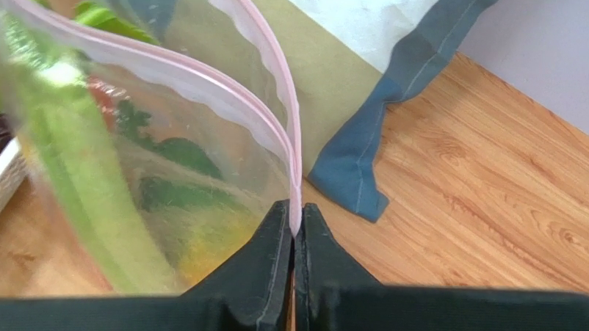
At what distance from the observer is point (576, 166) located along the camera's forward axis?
56.5 centimetres

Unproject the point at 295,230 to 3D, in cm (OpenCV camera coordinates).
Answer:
(0.0, 1.6, 12.1)

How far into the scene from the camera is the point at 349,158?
47.1 centimetres

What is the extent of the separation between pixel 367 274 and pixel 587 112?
59.2 cm

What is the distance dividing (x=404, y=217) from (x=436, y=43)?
0.176m

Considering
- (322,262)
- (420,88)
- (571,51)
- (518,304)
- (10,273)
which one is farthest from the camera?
(571,51)

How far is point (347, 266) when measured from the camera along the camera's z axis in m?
0.095

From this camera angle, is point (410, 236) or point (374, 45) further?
point (410, 236)

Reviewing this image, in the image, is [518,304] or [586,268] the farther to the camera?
[586,268]

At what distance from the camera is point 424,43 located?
428 mm

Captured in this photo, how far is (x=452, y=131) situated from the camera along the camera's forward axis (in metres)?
0.552

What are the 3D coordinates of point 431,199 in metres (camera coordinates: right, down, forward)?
(0.146, 0.036, 0.506)

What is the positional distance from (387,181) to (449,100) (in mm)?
147

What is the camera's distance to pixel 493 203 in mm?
518

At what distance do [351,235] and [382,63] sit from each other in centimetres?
16.9

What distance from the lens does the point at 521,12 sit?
52.6cm

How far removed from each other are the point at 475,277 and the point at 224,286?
446mm

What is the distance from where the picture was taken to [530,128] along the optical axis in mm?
577

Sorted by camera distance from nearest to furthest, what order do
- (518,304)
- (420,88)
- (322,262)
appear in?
(518,304), (322,262), (420,88)

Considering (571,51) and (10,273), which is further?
(571,51)

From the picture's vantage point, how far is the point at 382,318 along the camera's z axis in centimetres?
3.3

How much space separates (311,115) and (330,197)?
93 millimetres

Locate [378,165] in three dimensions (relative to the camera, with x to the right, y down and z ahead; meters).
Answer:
(0.090, 0.000, 0.511)
